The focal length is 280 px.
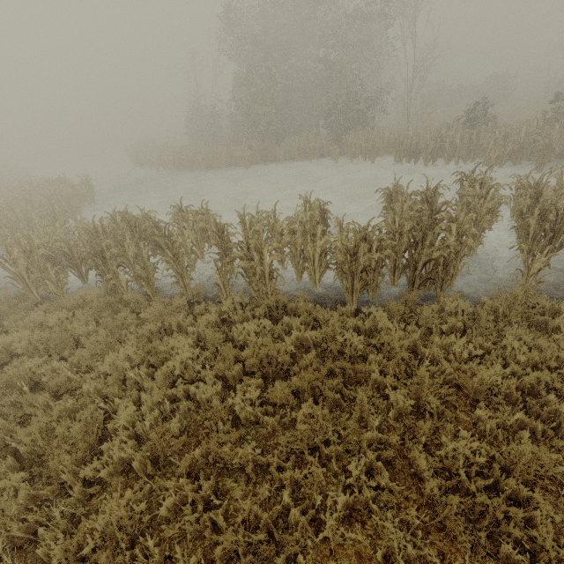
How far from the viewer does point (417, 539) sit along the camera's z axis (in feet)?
10.1

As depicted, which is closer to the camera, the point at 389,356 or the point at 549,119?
the point at 389,356

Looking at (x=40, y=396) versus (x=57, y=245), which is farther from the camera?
(x=57, y=245)

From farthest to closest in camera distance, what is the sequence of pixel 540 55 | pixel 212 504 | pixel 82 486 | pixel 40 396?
pixel 540 55 > pixel 40 396 > pixel 82 486 > pixel 212 504

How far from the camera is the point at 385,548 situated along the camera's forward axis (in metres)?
3.01

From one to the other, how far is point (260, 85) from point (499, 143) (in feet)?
55.3

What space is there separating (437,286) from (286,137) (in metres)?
23.3

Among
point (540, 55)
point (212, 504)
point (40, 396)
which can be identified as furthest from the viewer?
point (540, 55)

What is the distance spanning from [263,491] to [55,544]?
2.54 m

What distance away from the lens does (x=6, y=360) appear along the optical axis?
666 centimetres

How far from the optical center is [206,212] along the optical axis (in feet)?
32.7

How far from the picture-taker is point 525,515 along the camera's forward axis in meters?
3.08

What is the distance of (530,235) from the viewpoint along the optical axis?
6898 mm

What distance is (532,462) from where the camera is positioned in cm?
346

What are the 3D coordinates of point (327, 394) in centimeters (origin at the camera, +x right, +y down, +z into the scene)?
(70, 173, 434)

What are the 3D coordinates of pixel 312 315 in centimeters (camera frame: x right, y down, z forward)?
(67, 75, 625)

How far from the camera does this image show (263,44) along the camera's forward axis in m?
22.2

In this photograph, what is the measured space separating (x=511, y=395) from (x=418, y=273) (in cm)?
288

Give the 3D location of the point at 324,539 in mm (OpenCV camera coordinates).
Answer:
(494, 2980, 3260)

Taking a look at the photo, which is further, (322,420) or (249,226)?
(249,226)

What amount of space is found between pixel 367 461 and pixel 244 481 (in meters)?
1.70
